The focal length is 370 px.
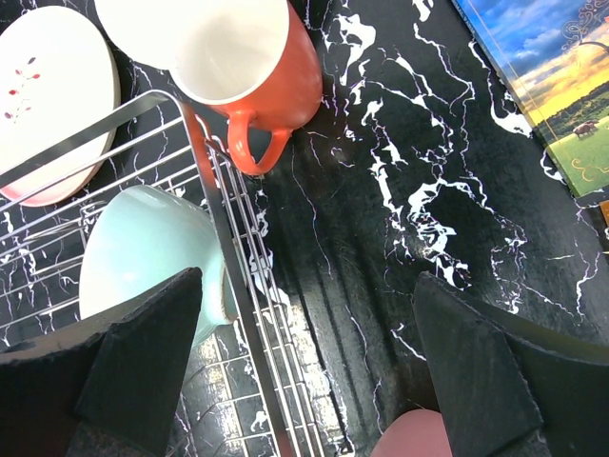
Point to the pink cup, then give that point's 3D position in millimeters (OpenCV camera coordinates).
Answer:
(419, 440), at (64, 119, 212)

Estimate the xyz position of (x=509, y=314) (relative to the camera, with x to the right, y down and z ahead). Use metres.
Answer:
(0.053, 0.022, 0.098)

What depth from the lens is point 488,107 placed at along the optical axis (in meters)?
0.261

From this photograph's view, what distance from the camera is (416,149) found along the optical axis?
0.276 m

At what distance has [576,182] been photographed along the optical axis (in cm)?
23.4

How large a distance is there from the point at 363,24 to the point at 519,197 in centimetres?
17.7

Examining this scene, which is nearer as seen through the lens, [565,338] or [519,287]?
[565,338]

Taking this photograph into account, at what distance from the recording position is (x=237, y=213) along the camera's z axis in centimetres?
32.5

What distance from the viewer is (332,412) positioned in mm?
293

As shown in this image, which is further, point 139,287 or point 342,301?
point 342,301

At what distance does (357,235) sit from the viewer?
0.951ft

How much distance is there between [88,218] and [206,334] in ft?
0.787

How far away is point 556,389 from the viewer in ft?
0.204

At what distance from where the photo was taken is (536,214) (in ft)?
0.820

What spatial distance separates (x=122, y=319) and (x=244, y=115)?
0.158 metres

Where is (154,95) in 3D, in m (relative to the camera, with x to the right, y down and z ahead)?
(-0.090, -0.080, 0.217)

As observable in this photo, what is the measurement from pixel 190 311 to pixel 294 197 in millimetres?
182

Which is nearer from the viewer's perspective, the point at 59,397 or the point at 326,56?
the point at 59,397
